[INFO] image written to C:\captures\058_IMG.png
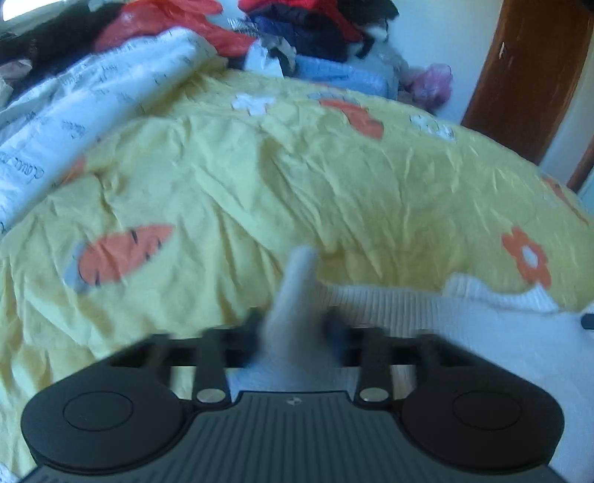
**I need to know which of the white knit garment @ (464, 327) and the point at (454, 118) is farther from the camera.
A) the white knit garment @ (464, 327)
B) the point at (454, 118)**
B)

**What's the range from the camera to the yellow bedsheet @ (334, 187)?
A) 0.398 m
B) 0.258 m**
B)

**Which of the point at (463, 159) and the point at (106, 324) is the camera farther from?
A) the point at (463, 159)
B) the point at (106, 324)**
A)

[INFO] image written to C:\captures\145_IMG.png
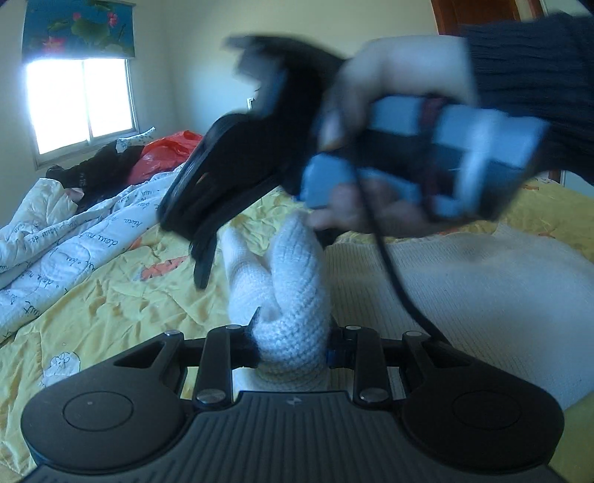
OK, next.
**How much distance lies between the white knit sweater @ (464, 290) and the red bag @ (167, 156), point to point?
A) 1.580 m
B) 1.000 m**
B)

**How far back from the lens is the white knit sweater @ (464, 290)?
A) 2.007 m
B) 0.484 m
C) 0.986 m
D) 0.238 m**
D)

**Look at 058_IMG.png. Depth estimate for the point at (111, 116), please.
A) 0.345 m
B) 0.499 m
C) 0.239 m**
C)

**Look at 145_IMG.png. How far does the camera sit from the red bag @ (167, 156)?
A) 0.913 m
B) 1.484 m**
A)

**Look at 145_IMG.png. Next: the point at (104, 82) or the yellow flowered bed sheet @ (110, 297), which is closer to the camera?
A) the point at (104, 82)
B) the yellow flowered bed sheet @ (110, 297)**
B)

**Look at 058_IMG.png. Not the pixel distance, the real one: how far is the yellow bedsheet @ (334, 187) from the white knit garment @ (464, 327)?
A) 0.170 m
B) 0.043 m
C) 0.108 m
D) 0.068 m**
A)

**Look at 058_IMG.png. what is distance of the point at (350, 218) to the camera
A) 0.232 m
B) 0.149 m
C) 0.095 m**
A)

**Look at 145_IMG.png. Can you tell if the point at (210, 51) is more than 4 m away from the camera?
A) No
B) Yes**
A)

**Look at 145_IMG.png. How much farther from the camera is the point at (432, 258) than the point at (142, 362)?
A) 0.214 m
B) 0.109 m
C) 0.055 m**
A)

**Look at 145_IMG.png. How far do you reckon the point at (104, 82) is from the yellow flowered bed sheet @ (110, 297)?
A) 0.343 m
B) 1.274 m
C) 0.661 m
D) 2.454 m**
D)

